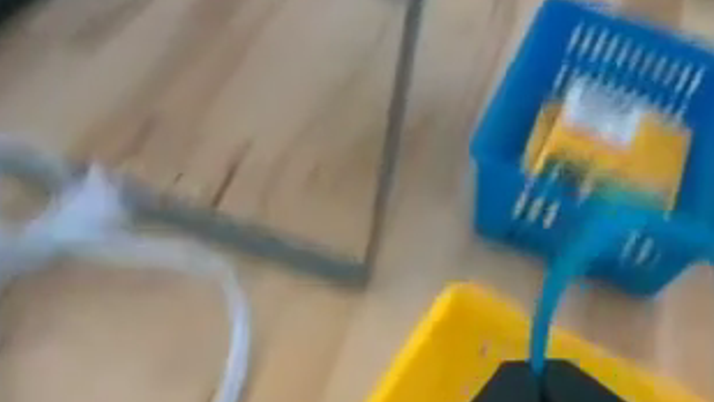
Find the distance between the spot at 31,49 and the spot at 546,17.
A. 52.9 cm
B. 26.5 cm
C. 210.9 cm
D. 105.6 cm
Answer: B.
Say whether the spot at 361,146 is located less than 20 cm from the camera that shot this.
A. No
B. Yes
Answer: A.
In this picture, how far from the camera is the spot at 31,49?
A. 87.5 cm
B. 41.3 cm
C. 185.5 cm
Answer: B.
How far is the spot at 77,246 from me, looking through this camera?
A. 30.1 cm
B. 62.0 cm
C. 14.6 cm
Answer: A.
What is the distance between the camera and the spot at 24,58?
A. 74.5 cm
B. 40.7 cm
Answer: B.
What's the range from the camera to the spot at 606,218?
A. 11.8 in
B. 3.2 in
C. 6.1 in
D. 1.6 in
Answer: A.
